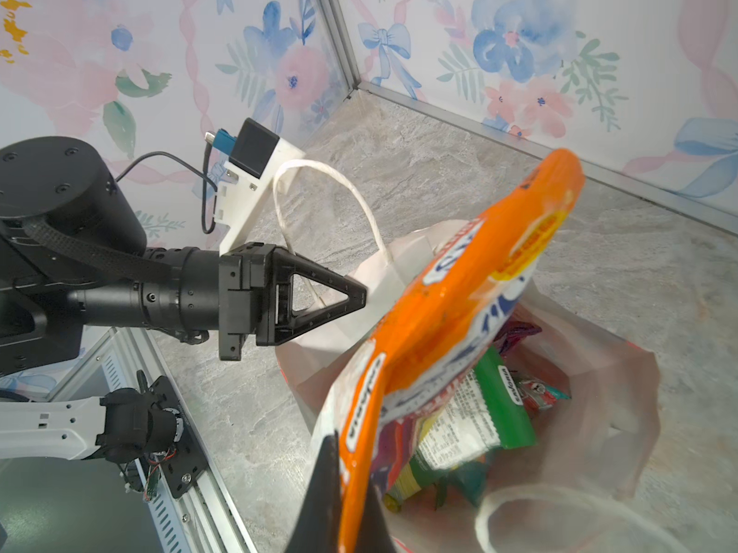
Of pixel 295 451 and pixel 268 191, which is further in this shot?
pixel 295 451

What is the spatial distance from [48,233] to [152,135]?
0.515 m

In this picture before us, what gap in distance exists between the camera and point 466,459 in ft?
0.753

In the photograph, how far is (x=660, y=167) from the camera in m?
0.474

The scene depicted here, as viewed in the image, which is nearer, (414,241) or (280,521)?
(414,241)

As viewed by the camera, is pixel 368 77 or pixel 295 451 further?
pixel 368 77

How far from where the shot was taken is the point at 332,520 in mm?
62

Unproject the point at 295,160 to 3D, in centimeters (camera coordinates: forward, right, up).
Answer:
(19.6, -4.9, 7.0)

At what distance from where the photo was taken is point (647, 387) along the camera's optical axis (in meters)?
0.173

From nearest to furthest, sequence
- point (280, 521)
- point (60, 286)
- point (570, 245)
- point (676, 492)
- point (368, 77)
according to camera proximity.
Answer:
point (60, 286) → point (676, 492) → point (280, 521) → point (570, 245) → point (368, 77)

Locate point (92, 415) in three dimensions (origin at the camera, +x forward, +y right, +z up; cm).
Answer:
(37.7, -36.7, -17.4)

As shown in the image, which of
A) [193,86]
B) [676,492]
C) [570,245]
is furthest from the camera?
[193,86]

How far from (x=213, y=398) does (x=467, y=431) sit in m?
0.466

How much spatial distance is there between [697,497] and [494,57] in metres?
0.573

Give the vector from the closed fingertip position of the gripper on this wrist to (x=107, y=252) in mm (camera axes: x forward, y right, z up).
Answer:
(63, -133, 63)

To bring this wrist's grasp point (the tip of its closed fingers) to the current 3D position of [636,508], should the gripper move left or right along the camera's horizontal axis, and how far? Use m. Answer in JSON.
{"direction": "right", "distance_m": 0.287}

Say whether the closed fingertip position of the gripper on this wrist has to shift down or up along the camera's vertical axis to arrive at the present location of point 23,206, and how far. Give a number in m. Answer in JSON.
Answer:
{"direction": "up", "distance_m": 0.082}

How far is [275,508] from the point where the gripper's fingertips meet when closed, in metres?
0.445

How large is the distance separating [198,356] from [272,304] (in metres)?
0.456

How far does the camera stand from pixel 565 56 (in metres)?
0.448

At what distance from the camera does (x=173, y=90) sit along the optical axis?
522 mm

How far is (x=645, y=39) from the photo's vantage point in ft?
1.265

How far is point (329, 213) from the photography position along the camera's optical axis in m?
0.619

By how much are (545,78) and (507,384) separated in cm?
46.0

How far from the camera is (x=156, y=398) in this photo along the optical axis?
53.0cm

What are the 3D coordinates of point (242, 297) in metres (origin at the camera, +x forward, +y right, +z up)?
(0.187, -0.080, -0.013)

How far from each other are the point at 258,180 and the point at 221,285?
7.0 centimetres
